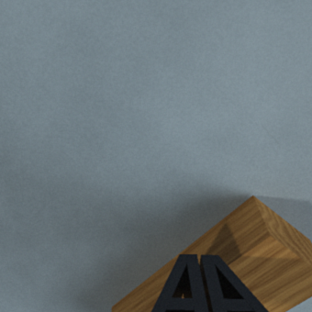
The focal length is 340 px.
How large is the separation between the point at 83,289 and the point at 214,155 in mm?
75

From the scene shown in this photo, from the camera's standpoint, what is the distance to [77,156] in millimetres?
100

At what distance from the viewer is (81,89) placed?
0.089m

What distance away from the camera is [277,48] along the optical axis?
0.279ft

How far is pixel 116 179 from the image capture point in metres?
0.104

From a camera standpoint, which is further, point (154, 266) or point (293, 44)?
point (154, 266)

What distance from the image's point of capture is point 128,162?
0.101 m

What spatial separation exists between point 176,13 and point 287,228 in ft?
0.239

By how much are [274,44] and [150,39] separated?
3.0 centimetres

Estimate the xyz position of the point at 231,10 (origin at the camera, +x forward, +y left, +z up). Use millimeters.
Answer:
(80, -18, 34)

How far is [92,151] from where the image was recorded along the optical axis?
0.099 metres

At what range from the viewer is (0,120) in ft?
0.307

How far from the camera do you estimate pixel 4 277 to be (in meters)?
0.126

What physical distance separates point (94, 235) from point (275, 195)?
0.200ft

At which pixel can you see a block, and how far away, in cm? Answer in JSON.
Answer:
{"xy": [251, 255], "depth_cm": 9.6}

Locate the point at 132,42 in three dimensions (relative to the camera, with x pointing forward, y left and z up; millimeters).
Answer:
(84, 6, 28)
